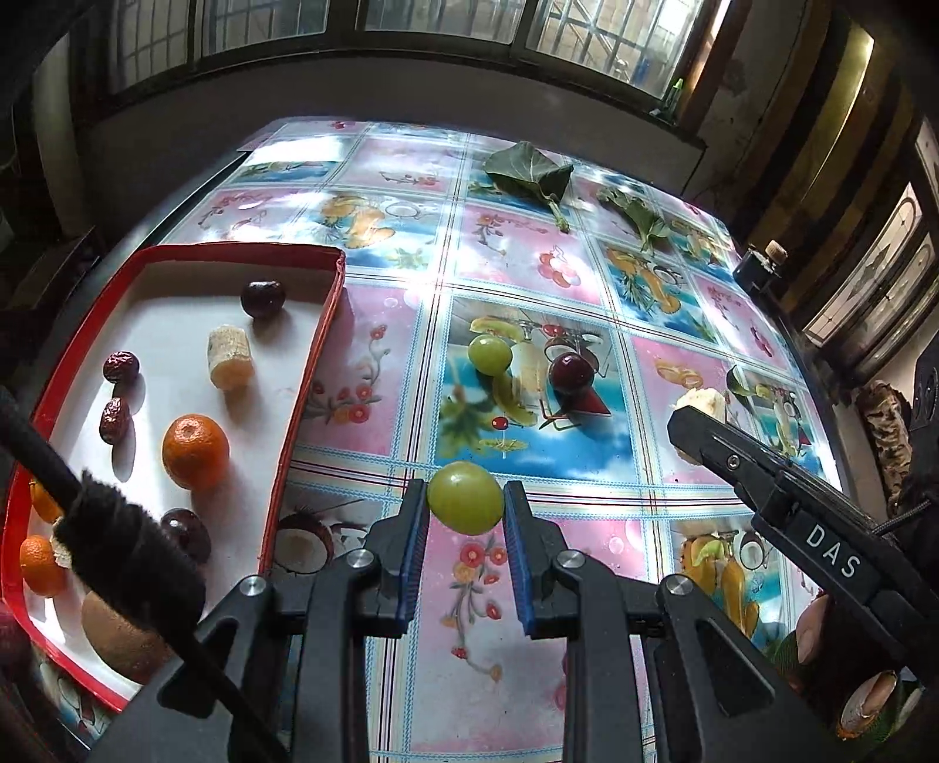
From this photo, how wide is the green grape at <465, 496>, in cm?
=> It's about 3cm across.
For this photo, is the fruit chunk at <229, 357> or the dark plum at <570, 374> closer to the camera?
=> It's the fruit chunk.
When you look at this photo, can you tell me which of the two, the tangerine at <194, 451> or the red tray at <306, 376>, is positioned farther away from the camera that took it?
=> That would be the red tray.
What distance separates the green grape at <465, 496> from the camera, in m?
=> 0.11m from the camera.
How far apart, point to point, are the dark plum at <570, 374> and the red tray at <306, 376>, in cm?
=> Approximately 15cm.
